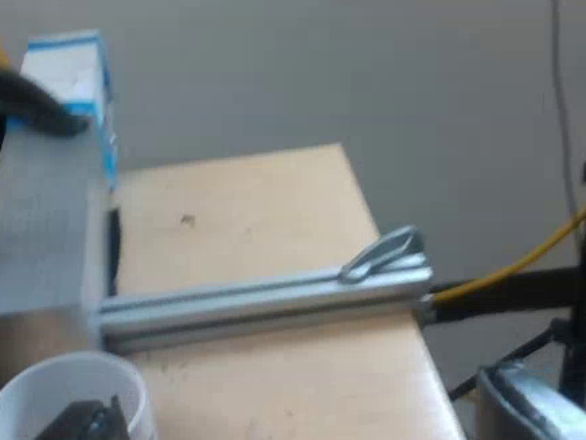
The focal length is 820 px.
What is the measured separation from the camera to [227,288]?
0.593m

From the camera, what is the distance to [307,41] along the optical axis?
1325 millimetres

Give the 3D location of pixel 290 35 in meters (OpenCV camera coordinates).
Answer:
(-0.003, -0.290, 1.314)

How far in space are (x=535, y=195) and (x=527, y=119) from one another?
0.171 m

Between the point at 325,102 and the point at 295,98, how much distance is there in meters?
0.054

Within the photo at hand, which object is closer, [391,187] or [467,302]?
[391,187]

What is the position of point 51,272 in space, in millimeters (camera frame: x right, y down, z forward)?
(-159, 35, 537)

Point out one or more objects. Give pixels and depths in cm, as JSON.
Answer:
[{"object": "wooden table", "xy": [292, 365], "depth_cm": 56.2}, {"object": "carton", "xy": [71, 82], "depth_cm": 82.2}, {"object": "rail", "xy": [265, 296], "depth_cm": 58.2}]

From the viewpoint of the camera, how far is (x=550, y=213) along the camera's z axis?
160.7 cm

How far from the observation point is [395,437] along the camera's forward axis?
19.81 inches

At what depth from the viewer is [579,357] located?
1045 mm

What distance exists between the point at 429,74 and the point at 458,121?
11.3cm

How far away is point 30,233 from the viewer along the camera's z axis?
0.579m

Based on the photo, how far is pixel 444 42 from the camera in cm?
136.8

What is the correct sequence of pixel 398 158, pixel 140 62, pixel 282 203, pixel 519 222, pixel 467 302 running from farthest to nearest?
pixel 467 302
pixel 519 222
pixel 398 158
pixel 140 62
pixel 282 203

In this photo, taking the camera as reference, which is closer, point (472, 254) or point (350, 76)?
point (350, 76)

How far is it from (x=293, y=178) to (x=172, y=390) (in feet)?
0.938

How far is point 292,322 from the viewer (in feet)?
1.936
